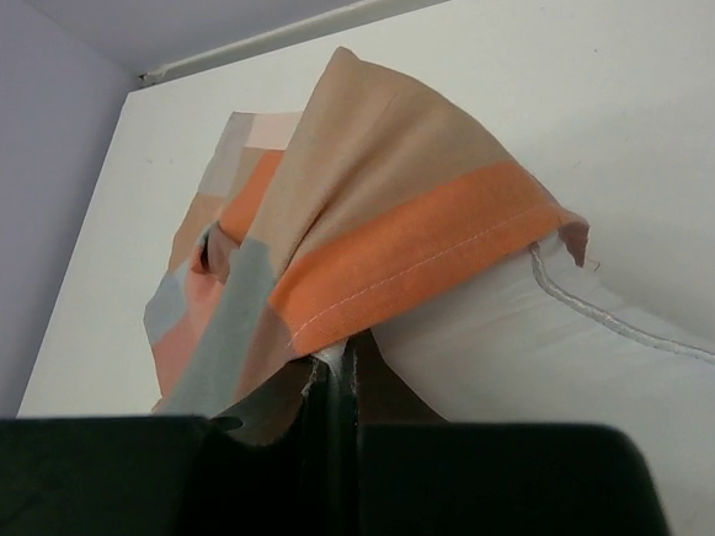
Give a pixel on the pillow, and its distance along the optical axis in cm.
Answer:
(518,350), 30.0 cm

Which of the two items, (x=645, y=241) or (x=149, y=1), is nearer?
(x=645, y=241)

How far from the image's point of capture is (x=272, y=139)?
1.753 feet

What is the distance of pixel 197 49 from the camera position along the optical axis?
70.3cm

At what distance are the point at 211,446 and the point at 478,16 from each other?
479 millimetres

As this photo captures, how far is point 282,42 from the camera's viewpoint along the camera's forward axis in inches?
23.39

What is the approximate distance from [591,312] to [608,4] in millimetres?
243

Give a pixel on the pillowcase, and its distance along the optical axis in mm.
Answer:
[384, 239], 128 mm

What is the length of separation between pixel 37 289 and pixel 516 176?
76.3cm

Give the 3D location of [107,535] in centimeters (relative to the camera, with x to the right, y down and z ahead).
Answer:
(-1.5, 1.6, 3.0)

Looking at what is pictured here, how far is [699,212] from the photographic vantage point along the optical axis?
290mm

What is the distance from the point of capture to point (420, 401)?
0.086 metres

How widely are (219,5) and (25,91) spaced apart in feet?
1.045

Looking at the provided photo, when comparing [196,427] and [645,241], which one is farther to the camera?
[645,241]

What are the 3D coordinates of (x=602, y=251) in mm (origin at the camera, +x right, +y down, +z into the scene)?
(159, -11, 314)

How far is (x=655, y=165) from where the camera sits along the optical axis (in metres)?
0.312

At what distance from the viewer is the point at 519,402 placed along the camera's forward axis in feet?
0.976

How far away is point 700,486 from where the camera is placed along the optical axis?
0.254 metres

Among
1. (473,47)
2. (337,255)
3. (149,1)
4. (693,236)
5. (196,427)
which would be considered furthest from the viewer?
(149,1)
